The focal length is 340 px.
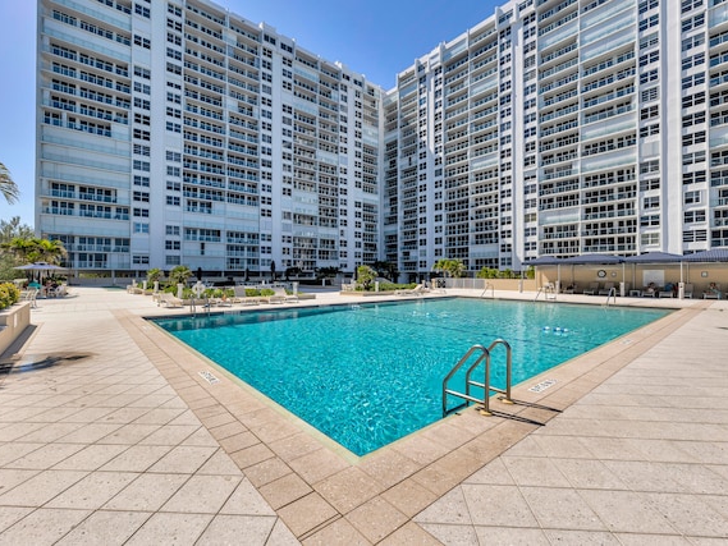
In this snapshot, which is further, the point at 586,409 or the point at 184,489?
the point at 586,409

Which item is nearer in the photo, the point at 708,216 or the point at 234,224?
the point at 708,216

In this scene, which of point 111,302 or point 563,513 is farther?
point 111,302

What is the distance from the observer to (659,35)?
3454 centimetres

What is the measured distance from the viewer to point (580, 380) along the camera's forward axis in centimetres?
576

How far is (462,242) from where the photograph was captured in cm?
5564

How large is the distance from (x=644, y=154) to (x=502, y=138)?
18207mm

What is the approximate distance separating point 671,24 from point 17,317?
55.8 metres

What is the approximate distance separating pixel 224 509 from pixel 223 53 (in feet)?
214

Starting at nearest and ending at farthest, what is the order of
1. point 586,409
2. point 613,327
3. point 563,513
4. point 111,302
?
point 563,513 < point 586,409 < point 613,327 < point 111,302

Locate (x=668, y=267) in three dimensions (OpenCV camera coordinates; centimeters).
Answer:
(2431, -42, 2599)

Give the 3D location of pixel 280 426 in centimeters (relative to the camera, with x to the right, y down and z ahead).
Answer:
(-102, 190, 418)

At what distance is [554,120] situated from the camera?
140 ft

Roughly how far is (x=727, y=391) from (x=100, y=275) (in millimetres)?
56214

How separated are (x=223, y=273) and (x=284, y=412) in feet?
169

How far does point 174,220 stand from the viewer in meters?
47.9

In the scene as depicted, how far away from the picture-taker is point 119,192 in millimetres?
44861

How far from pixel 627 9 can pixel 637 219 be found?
23905 millimetres

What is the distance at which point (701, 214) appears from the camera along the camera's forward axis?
32.2 m

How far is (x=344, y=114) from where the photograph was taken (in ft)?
219

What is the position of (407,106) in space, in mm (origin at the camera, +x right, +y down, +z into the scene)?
(8897, -33596, 67364)

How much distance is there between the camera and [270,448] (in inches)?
143

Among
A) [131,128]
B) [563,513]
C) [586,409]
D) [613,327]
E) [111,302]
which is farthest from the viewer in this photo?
[131,128]
